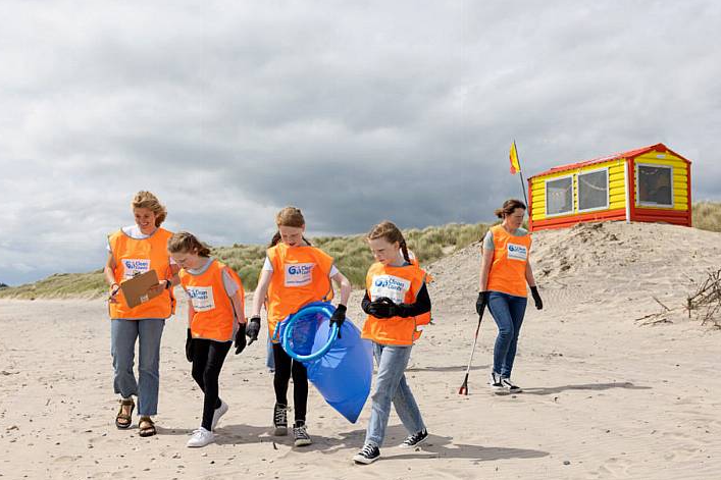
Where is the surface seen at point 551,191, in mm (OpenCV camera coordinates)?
(7307, -1871, 25393)

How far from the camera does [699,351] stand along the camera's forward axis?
456 inches

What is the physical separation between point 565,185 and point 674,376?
55.2 ft

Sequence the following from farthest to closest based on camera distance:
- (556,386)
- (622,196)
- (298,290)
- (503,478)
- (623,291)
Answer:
(622,196) > (623,291) > (556,386) > (298,290) > (503,478)

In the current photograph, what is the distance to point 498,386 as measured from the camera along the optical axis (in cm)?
754

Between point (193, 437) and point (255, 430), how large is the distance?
0.70 metres

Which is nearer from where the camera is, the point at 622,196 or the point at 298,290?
the point at 298,290

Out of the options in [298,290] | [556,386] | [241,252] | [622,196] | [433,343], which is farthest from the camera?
[241,252]

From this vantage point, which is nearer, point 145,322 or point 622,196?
point 145,322

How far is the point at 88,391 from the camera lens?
8.34m

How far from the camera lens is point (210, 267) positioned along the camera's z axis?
18.7ft

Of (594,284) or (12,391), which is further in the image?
(594,284)

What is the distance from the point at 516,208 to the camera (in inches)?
292

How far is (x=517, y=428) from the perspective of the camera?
596cm

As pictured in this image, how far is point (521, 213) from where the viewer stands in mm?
7432

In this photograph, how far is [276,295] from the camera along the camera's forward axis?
554 centimetres

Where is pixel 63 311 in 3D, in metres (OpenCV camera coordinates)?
(-12.23, 2.94, 26.71)

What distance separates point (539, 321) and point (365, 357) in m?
11.8

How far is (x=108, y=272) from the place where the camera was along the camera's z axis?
6.04 meters

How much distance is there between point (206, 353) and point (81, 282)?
148 feet

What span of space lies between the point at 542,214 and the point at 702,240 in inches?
242

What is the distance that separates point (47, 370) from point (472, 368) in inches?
266

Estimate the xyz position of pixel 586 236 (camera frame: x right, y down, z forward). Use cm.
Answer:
(746, -10, 2185)
